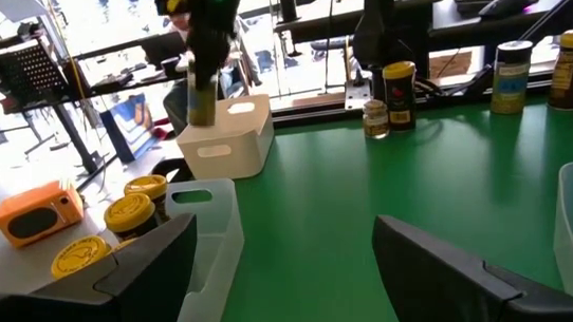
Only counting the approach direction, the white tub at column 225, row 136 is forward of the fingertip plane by 425 mm.
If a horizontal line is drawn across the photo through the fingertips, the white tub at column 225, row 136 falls above it.
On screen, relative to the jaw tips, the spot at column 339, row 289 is lower.
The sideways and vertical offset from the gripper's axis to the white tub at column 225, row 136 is 57 mm to the left and 77 mm down.
